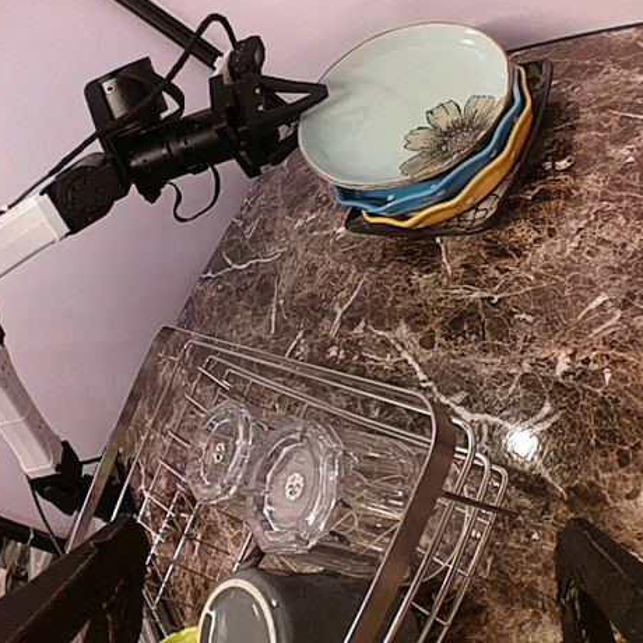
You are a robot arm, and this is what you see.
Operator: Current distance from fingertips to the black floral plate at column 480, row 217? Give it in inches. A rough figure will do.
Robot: Roughly 12in.
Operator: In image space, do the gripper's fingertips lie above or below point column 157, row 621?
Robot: Above.
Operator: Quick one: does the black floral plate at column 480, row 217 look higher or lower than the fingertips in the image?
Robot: Higher.
